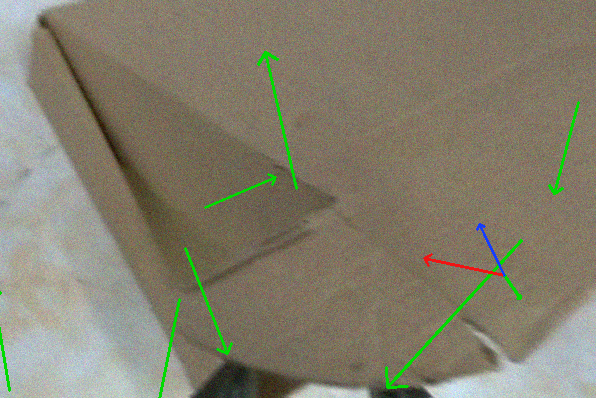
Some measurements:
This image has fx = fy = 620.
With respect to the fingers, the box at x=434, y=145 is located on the right.
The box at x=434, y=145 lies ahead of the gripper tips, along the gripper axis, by 5.6 cm.
